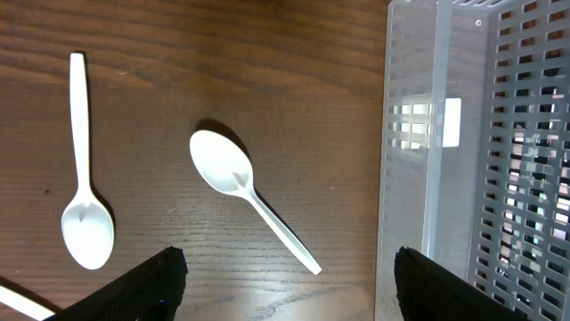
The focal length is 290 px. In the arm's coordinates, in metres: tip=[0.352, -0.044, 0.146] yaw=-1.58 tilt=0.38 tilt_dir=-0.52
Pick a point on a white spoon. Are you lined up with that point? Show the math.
White spoon: at (223, 163)
Spot straight below the gripper: (251, 179)
Gap right in the image: about -0.022 m
Gap up in the image: about 0.014 m
Image right, in the arm's axes = (cos(yaw), sin(yaw)) = (cos(-1.58), sin(-1.58)) = (-0.009, -1.000)
Image up, in the arm's axes = (-sin(yaw), cos(yaw)) = (1.000, -0.009)
Move = gap right * image right + gap up * image up = -0.022 * (-0.009, -1.000) + 0.014 * (1.000, -0.009) = (0.014, 0.022) m
New position = tip + move = (0.352, -0.044) + (0.014, 0.022) = (0.366, -0.022) m
Length of the move = sqrt(0.014^2 + 0.022^2) = 0.026 m
Lined up (within 0.02 m)? 0.026 >= 0.02, so no
